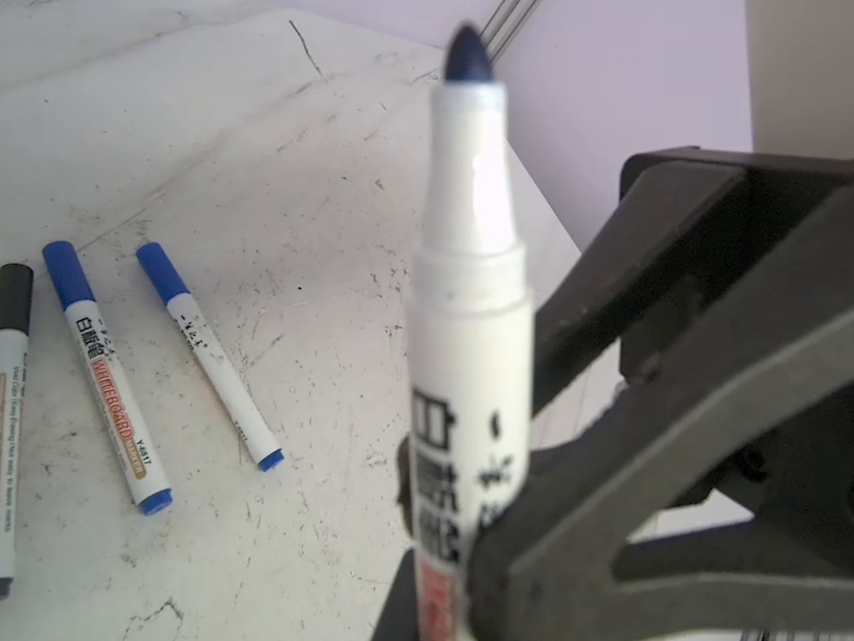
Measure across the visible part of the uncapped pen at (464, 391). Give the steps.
True span ~ 1.3 cm
Edges: (410, 391), (531, 391)
Apparent span = 531 - 410 = 121 px
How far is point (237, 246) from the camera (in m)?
0.352
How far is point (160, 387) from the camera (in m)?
0.275
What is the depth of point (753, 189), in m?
0.099
